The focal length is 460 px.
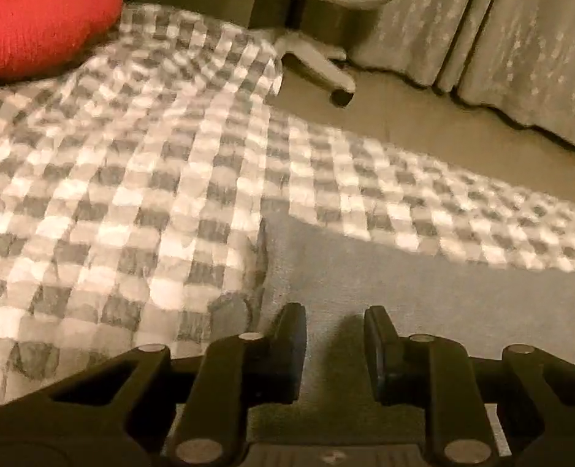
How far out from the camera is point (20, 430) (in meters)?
0.060

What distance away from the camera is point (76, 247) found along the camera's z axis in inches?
8.40

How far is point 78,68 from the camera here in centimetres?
36.0

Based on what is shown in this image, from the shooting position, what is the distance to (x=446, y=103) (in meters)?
1.782

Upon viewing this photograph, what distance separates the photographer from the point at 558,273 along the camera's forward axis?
22.5 centimetres

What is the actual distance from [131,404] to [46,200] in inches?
7.82

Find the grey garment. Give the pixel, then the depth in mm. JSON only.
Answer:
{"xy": [451, 293], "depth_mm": 195}

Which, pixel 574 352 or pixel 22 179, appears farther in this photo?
pixel 22 179

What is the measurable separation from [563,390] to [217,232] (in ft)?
0.665

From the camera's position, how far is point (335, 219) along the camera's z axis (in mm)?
290

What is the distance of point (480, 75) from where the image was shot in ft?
5.525

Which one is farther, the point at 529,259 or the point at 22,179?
the point at 529,259

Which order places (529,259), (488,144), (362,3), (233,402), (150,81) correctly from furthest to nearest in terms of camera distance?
(488,144) > (362,3) > (150,81) > (529,259) > (233,402)

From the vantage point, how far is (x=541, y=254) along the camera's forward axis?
1.034ft

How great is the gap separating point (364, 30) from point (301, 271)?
174.9 cm

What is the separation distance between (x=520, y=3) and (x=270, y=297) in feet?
6.051

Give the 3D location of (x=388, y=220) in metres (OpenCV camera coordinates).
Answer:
(0.069, -0.008, 0.305)

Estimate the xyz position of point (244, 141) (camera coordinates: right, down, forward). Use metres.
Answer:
(-0.032, -0.067, 0.328)
